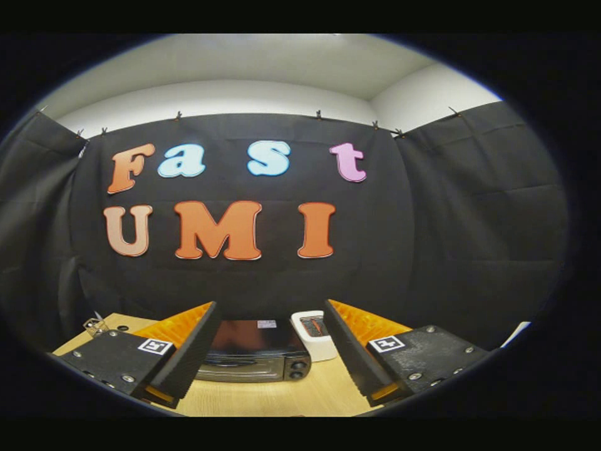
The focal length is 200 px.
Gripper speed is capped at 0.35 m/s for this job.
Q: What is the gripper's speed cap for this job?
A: 0.35 m/s
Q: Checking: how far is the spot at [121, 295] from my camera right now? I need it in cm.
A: 73.7 cm.
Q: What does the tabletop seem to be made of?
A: Light-coloured wood
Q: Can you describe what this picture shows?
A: A fisheye view past two black and orange gripper jaws shows a table with a toaster oven and a white object, in front of a black curtain with colourful letters reading "Fast UMI".
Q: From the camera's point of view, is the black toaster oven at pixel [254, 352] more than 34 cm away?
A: Yes.
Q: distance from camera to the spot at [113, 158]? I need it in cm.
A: 76.5 cm.
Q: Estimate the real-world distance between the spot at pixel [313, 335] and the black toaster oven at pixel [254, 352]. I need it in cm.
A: 21.4 cm.
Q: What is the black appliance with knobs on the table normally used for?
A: It is normally used for toasting, baking or heating food.
